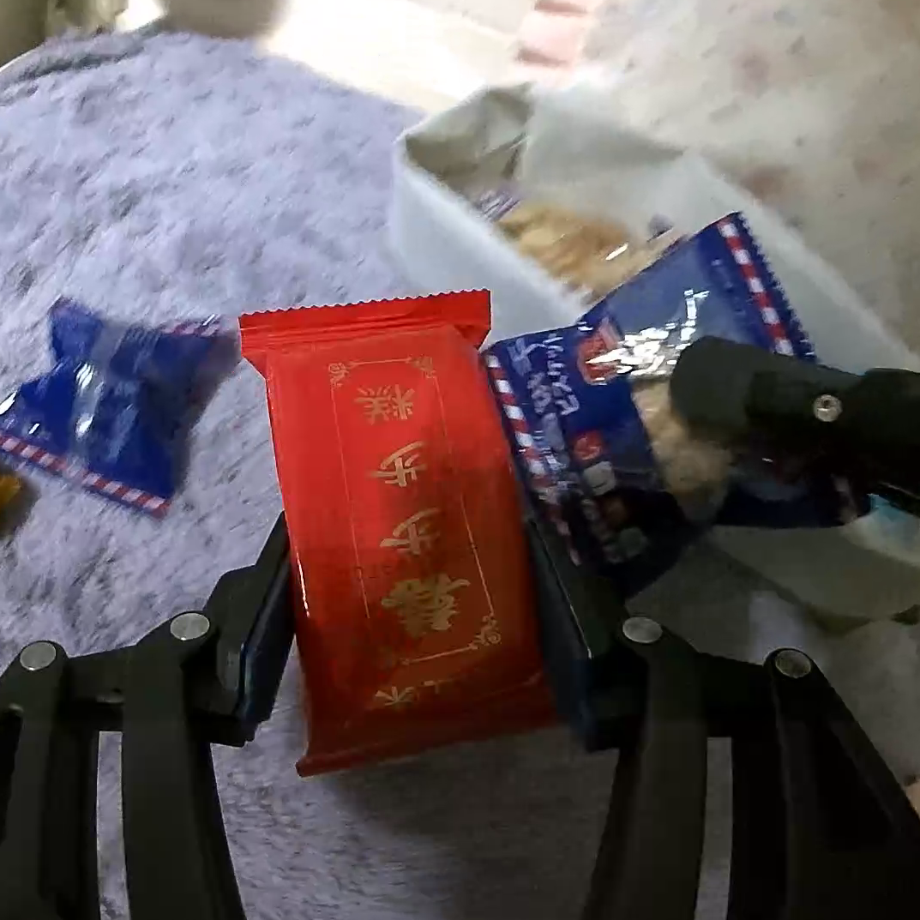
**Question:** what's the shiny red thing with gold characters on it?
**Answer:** a wrapped snack packet

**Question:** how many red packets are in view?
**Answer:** There is one red packet.

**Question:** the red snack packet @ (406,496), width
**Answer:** 50mm

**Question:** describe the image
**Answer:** A gripper's black jaws are around a red packet with gold Chinese characters, with blue snack packets and a white bag nearby on a fluffy pale purple surface.

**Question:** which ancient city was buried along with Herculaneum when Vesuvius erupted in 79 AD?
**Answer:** Pompeii

